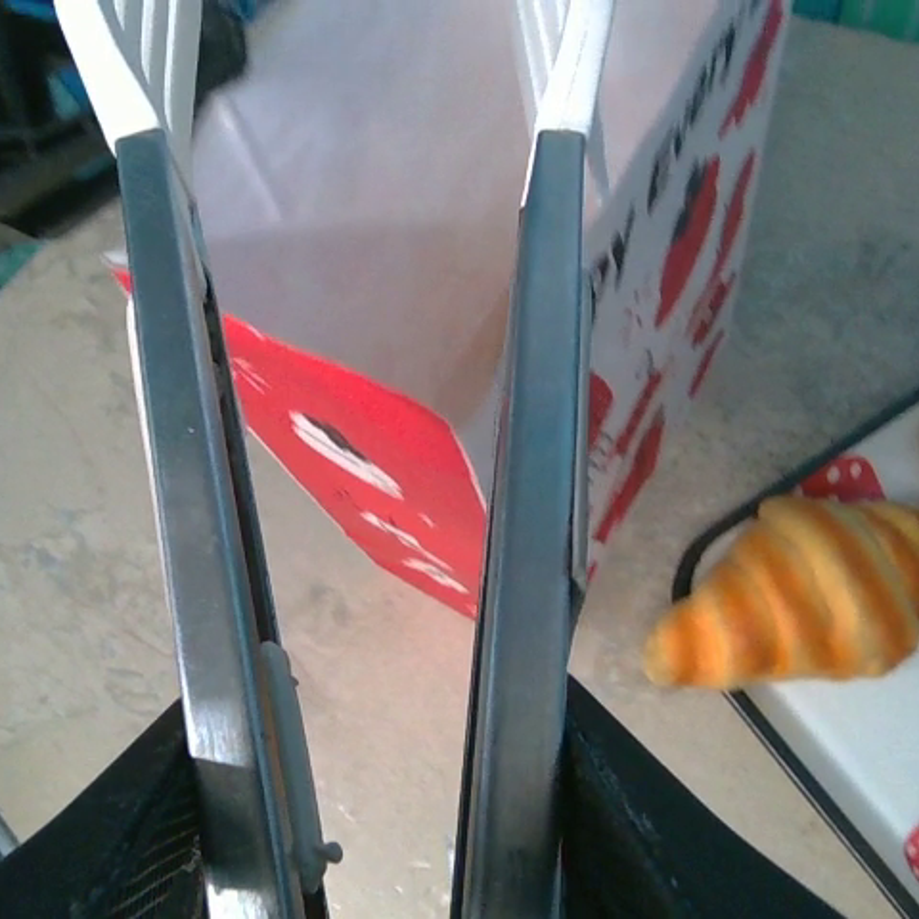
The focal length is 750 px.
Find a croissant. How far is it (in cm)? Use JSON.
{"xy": [824, 592], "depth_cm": 30.6}
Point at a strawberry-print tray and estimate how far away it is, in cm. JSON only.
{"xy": [883, 755], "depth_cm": 32.1}
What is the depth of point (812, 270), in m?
0.422
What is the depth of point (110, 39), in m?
0.100
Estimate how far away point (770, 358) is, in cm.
40.8
